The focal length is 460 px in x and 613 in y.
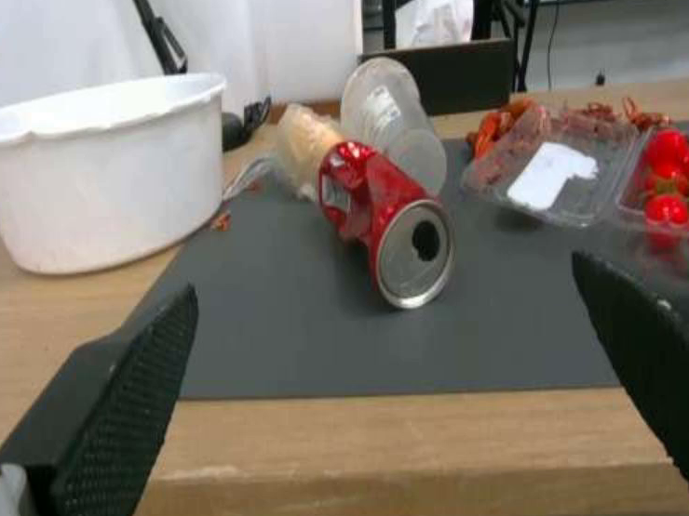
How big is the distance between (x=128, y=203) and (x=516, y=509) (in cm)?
31.0

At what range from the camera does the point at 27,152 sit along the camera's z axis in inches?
12.34

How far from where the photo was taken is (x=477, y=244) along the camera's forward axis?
0.34 meters

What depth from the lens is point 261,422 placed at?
0.713 ft

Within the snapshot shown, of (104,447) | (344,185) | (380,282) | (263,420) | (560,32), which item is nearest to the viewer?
(104,447)

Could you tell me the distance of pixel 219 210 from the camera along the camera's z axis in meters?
0.45

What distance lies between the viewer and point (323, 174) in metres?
0.37

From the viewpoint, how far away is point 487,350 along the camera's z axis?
24.0cm

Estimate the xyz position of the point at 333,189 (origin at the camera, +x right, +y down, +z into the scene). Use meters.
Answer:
(-0.009, -0.041, 0.361)

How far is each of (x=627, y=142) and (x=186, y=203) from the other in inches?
15.72

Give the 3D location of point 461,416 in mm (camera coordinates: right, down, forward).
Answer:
(53, 54, 206)

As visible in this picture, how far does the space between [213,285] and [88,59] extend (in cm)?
63.9

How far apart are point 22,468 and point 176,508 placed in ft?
0.49

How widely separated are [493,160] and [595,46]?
2.75 m

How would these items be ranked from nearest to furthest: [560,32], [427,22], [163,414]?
[163,414], [427,22], [560,32]

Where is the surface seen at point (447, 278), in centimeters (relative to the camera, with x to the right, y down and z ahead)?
(6.3, 0.9, 28.0)

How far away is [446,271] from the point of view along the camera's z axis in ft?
0.92

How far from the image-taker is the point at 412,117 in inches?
15.61

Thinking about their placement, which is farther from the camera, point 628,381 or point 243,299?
point 243,299

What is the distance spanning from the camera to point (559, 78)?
2692 millimetres

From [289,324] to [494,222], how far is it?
18.4 cm

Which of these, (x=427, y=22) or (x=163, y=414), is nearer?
(x=163, y=414)

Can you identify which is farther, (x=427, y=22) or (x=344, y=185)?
(x=427, y=22)
